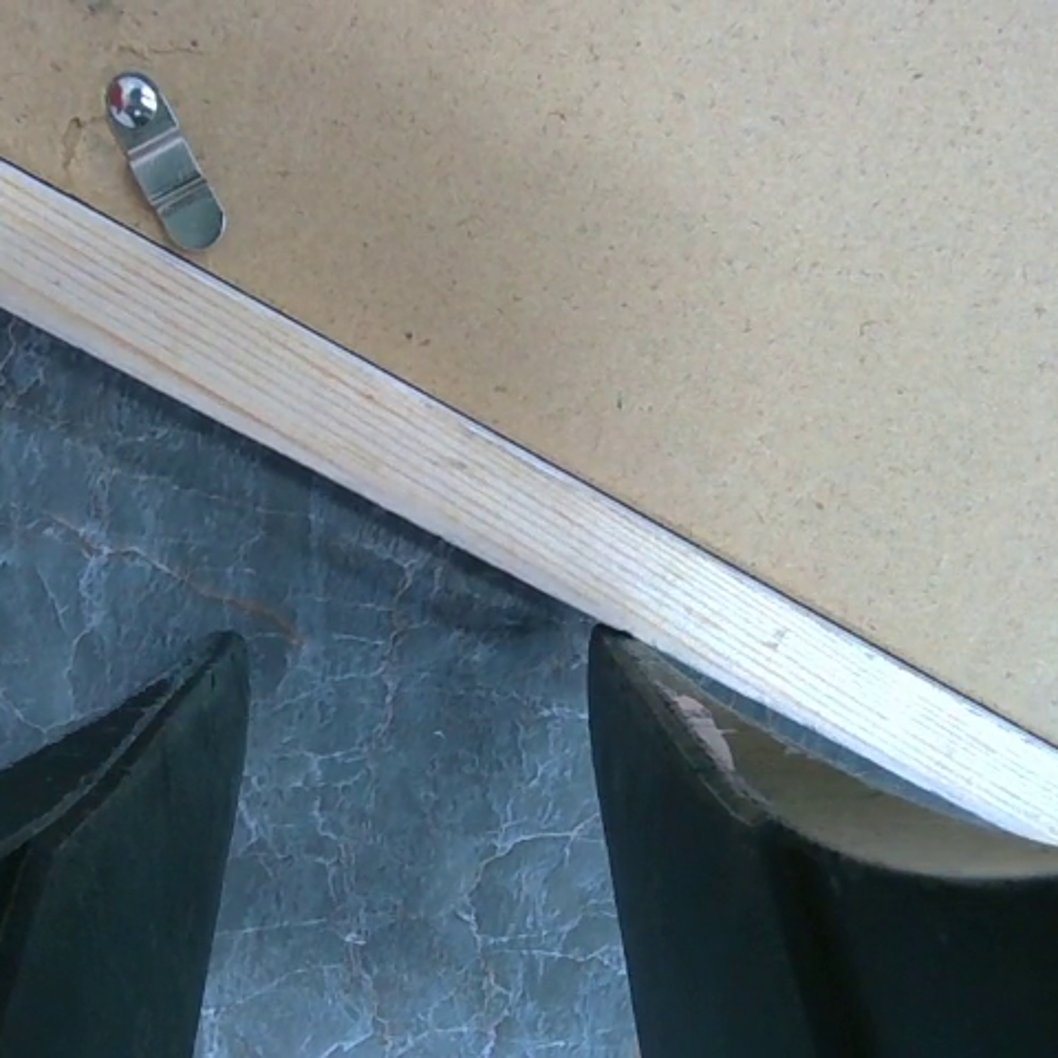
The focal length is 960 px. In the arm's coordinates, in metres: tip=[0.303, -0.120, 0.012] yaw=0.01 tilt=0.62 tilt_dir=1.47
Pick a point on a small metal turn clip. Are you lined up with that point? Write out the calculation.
Small metal turn clip: at (162, 159)
Going straight down, the gripper lands at: (411, 635)
Error right in the image ≈ -0.032 m
Error up in the image ≈ 0.072 m
Image right, in the arm's axes = (cos(yaw), sin(yaw)) = (cos(0.01), sin(0.01)) = (1.000, 0.010)
Image up, in the arm's axes = (-sin(yaw), cos(yaw)) = (-0.010, 1.000)
Move = error right × image right + error up × image up = -0.032 × (1.000, 0.010) + 0.072 × (-0.010, 1.000) = (-0.033, 0.072) m
New position = tip + move = (0.303, -0.120) + (-0.033, 0.072) = (0.270, -0.048) m
Distance to move = √((-0.033)² + 0.072²) = 0.079 m
Lined up (within 0.02 m)? 0.079 ≥ 0.02, so no
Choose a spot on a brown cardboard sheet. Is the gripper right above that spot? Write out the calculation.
Brown cardboard sheet: at (876, 270)
Going straight down, the gripper lands at: (411, 635)
Error right in the image ≈ 0.068 m
Error up in the image ≈ 0.057 m
Image right, in the arm's axes = (cos(yaw), sin(yaw)) = (cos(0.01), sin(0.01)) = (1.000, 0.010)
Image up, in the arm's axes = (-sin(yaw), cos(yaw)) = (-0.010, 1.000)
Move = error right × image right + error up × image up = 0.068 × (1.000, 0.010) + 0.057 × (-0.010, 1.000) = (0.067, 0.058) m
New position = tip + move = (0.303, -0.120) + (0.067, 0.058) = (0.370, -0.062) m
Distance to move = √(0.067² + 0.058²) = 0.089 m
Lined up (within 0.02 m)? 0.089 ≥ 0.02, so no
